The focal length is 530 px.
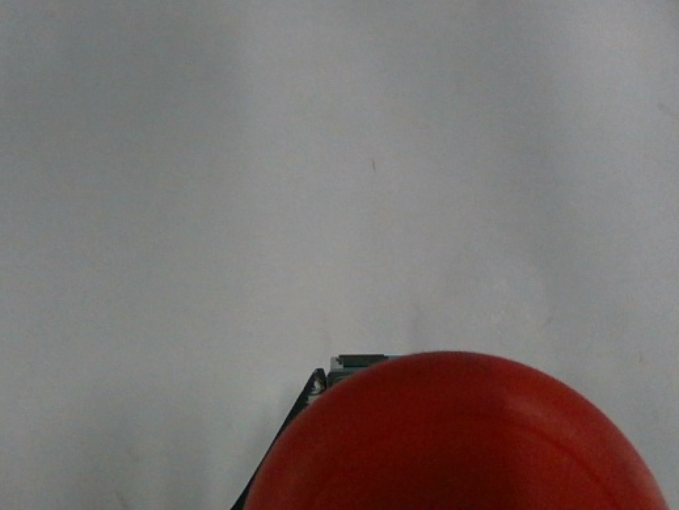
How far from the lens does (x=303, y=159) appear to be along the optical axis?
0.469 feet

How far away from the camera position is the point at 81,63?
0.156 meters

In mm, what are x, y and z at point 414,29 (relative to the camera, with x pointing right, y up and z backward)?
(22, 67, -157)

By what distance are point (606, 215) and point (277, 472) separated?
111mm

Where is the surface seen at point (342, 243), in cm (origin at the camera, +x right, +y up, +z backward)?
(0.1, 0.3, -13.4)

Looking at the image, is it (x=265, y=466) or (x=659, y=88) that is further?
(x=659, y=88)

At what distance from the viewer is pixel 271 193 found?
0.140 metres

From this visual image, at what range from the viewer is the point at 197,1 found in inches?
6.35

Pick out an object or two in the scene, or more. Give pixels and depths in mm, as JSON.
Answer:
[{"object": "red cap", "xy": [460, 467], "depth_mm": 64}]

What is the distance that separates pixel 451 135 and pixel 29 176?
0.375 feet

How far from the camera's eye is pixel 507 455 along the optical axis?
0.207 feet

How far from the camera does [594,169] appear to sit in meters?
0.140

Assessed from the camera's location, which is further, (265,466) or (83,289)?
(83,289)

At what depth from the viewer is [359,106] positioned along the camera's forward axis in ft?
0.487

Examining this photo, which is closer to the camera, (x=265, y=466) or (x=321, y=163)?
(x=265, y=466)

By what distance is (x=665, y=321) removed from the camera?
12.6cm

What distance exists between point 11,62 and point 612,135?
0.172 meters
